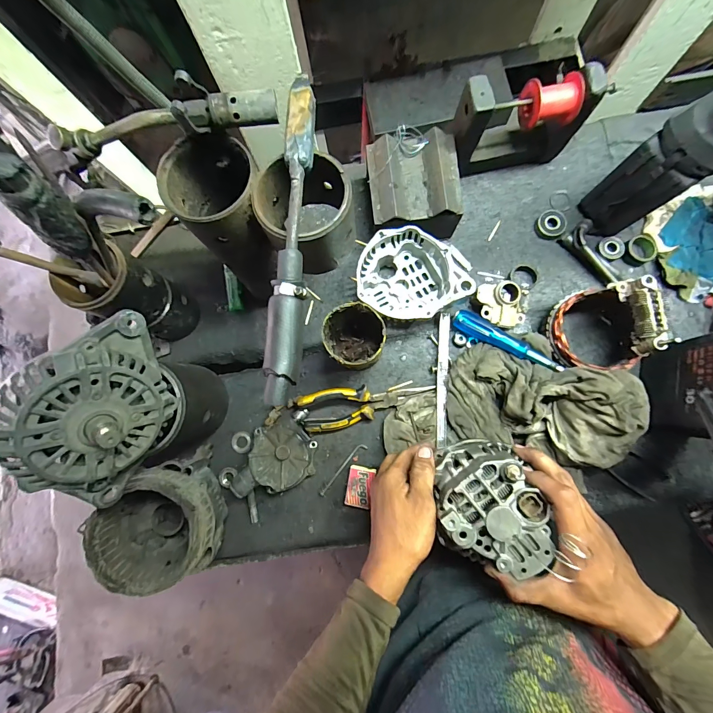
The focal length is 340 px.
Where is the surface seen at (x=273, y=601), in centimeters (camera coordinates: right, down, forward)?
(-30.9, 91.9, 127.6)

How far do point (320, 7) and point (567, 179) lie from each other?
1.877m

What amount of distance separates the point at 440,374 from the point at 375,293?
151mm

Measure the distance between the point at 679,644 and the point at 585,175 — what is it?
0.581 m

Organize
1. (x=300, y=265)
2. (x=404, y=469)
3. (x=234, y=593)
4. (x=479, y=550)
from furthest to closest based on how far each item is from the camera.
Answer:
(x=234, y=593) > (x=404, y=469) > (x=479, y=550) > (x=300, y=265)

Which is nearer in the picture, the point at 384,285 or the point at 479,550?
the point at 479,550

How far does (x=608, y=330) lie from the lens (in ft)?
1.637

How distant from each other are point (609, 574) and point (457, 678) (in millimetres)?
160

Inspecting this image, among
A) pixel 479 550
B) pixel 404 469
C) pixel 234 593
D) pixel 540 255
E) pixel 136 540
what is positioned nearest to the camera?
pixel 479 550

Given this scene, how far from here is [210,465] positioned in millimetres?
505

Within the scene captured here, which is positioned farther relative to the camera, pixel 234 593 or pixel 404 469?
pixel 234 593

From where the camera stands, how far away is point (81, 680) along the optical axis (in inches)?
49.71

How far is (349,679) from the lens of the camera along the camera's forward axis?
29.2 centimetres

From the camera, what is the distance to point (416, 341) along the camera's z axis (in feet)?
1.667

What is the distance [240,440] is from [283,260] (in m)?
0.332

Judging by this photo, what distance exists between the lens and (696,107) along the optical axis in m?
0.360

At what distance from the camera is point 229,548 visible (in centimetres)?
49.2

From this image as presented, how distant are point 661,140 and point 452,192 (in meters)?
0.231

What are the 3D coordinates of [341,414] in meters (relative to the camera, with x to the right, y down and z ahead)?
(-0.023, 0.085, 0.504)

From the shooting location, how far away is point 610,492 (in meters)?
0.461

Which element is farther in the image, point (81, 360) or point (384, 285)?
point (384, 285)

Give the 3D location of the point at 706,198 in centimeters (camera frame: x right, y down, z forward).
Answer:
(53.2, -24.0, 51.7)

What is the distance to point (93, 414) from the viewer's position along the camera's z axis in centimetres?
30.7
